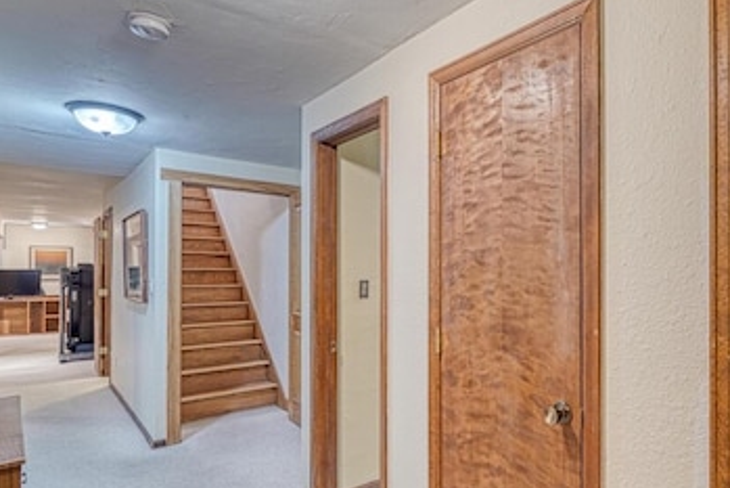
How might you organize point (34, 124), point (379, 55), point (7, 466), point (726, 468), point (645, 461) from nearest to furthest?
point (726, 468) < point (645, 461) < point (7, 466) < point (379, 55) < point (34, 124)

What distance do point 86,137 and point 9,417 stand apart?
83.2 inches

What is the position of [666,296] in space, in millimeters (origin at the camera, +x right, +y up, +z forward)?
(731, -126, 1105)

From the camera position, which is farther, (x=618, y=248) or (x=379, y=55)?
(x=379, y=55)

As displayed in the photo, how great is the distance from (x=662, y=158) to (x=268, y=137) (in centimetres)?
292

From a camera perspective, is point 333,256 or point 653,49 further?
point 333,256

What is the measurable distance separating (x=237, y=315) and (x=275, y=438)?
1.89m

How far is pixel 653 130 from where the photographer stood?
1154 millimetres

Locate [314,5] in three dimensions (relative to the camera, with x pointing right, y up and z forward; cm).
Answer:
(-14, 81, 188)

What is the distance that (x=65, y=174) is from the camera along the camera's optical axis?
5693mm

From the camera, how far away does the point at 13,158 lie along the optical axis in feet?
16.0

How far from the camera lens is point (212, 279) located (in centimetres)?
606

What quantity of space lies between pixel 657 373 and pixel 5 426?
2.45 meters

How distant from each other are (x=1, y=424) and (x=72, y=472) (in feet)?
5.23

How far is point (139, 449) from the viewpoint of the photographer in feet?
13.4

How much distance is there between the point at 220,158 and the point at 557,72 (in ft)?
11.2

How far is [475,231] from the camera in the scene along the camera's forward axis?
66.7 inches

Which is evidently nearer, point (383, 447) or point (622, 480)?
point (622, 480)

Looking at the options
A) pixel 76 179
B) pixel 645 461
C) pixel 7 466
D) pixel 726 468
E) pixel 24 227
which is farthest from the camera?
pixel 24 227

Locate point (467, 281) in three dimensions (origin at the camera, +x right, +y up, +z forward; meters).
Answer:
(0.37, -0.13, 1.73)

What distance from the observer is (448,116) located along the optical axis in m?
1.86

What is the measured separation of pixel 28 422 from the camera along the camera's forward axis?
496cm

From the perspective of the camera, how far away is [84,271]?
332 inches
